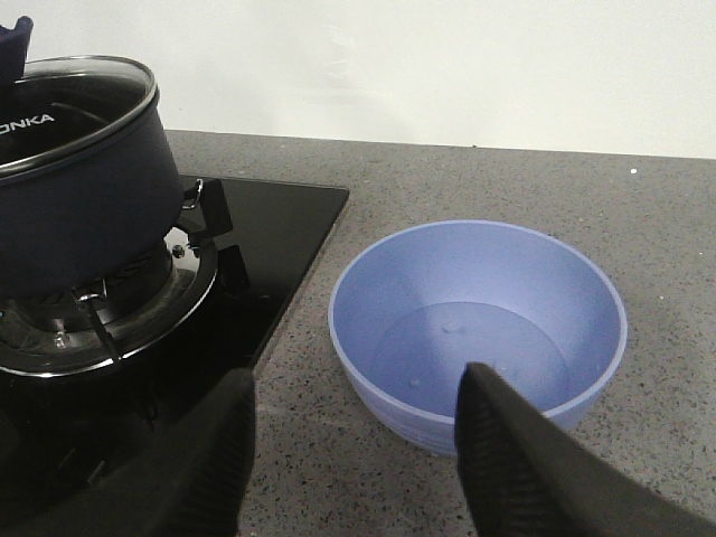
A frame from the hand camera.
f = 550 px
Input: Find the distance between the spot at (439, 138) and the camera. [inches]
Output: 22.4 in
Input: Need the closer of the spot at (217, 224) and the spot at (74, 226) to the camera.
Output: the spot at (74, 226)
Input: I want to know how far the spot at (430, 493) is from the camera. [inches]
Output: 11.0 in
Input: Calculate the distance from the spot at (74, 226) to the spot at (430, 493). [inches]
Output: 9.5 in
Input: Relative to the camera, is the spot at (189, 24) nearer than the spot at (96, 184)?
Output: no
Input: How far away from the viewer does the spot at (363, 239) sit in inches?
Output: 17.9 in
